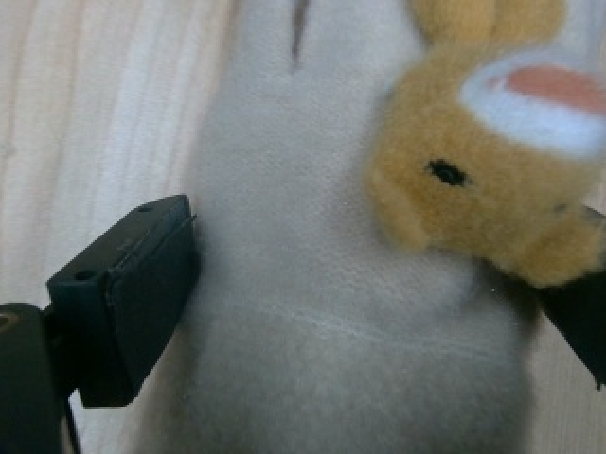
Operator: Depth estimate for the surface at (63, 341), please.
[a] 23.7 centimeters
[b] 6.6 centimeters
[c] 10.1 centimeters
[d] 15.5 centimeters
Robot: [b] 6.6 centimeters
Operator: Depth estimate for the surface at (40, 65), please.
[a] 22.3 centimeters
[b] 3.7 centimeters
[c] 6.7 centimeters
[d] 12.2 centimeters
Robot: [d] 12.2 centimeters
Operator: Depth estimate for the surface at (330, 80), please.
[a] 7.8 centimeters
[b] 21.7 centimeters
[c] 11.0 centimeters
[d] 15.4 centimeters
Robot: [a] 7.8 centimeters
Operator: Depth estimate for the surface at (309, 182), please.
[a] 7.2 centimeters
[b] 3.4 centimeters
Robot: [a] 7.2 centimeters
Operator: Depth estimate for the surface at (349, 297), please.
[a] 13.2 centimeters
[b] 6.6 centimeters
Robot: [b] 6.6 centimeters
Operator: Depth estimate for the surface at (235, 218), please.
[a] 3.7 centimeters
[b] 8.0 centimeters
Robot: [b] 8.0 centimeters
